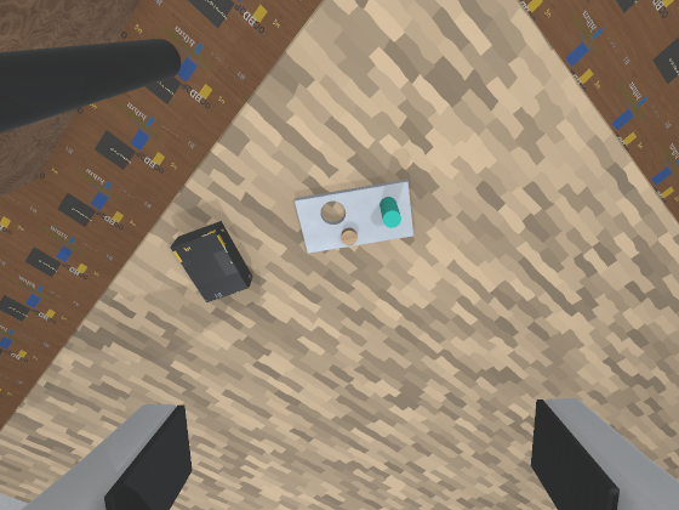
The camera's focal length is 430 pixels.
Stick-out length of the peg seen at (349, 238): 8 mm
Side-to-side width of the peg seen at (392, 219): 18 mm
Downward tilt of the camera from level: 62 degrees
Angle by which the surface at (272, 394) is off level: 0 degrees
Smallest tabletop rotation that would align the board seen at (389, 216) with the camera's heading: 79 degrees
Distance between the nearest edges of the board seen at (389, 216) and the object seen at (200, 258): 74 mm
